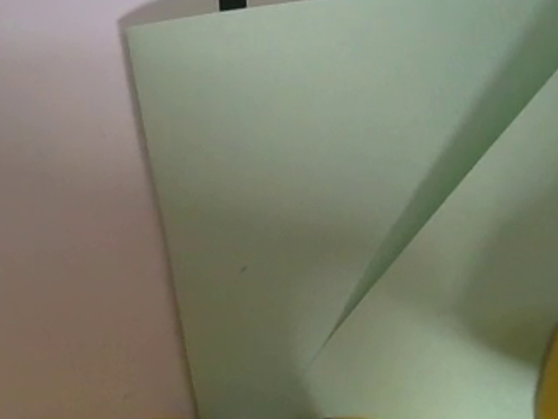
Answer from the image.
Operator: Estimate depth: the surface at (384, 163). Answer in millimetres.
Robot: 101 millimetres.
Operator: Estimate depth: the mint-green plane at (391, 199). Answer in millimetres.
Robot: 103 millimetres.
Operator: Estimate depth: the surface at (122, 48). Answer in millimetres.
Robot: 83 millimetres.
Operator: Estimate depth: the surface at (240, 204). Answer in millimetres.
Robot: 91 millimetres.
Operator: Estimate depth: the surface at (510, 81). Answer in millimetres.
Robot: 111 millimetres.
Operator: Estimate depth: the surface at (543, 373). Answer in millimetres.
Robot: 122 millimetres.
